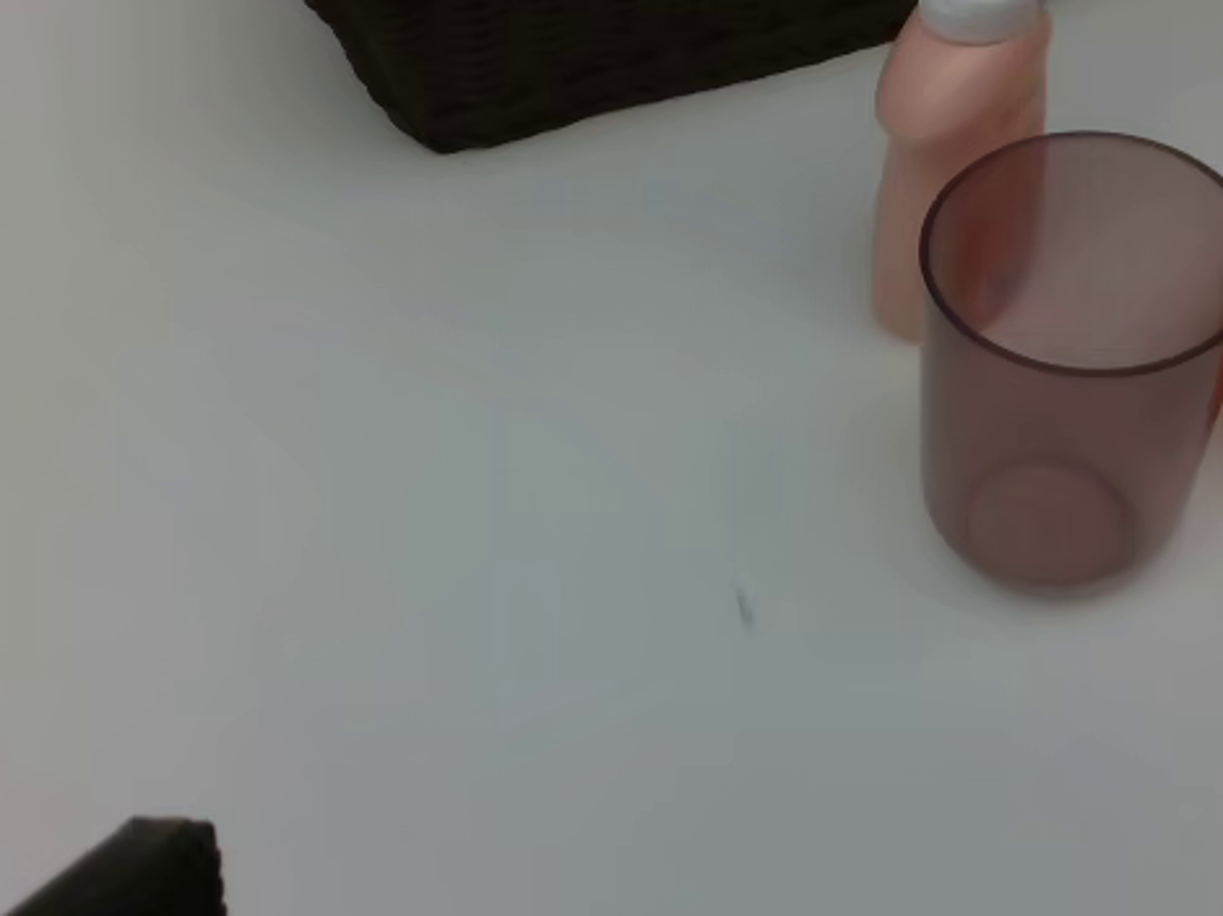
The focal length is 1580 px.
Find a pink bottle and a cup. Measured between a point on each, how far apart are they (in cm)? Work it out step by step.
Pink bottle: at (961, 94), depth ≈ 38.7 cm
Cup: at (1094, 261), depth ≈ 37.8 cm
Gap across the image ≈ 5.1 cm
Depth gap = 38.7 − 37.8 = 0.9 cm
Total distance = √(gap across the image² + depth gap²) = √(5.1² + 0.9²) = 5.2 cm
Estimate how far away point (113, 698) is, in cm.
40.0
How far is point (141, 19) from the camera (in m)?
0.553
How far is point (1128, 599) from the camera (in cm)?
39.9
